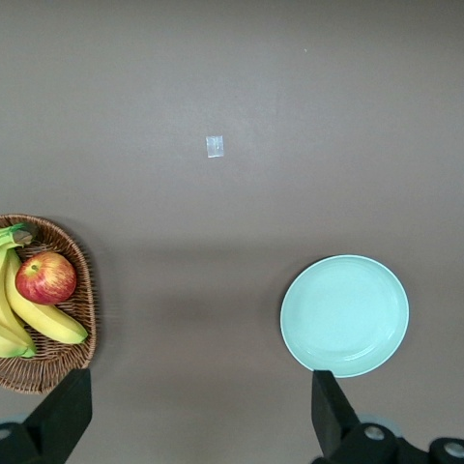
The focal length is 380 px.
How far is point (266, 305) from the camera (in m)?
0.592
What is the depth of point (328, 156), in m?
0.556
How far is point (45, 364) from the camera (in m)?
0.587
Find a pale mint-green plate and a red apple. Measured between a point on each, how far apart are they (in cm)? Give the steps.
Pale mint-green plate: pixel (344, 308), depth ≈ 59.1 cm
Red apple: pixel (45, 280), depth ≈ 50.9 cm
Gap across the image ≈ 43.6 cm
Depth gap = 59.1 - 50.9 = 8.2 cm
Straight-line distance = √(gap across the image² + depth gap²) = √(43.6² + 8.2²) = 44.4 cm
